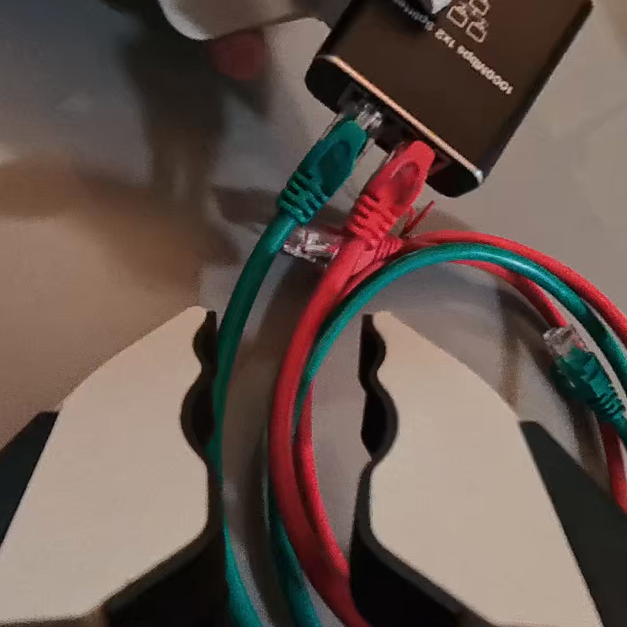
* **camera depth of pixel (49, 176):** 0.15 m
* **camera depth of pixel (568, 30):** 0.15 m
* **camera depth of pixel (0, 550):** 0.07 m
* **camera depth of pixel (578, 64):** 0.32 m
